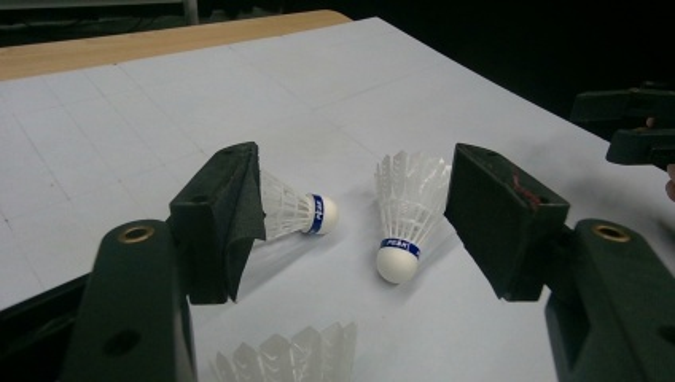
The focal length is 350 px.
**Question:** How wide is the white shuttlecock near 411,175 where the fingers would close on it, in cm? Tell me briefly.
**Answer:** The physical width of the white shuttlecock near 411,175 comes out to 3.8 centimetres.

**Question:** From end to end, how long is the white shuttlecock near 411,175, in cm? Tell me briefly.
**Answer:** Taking its longest dimension, the white shuttlecock near 411,175 measures about 7.7 centimetres.

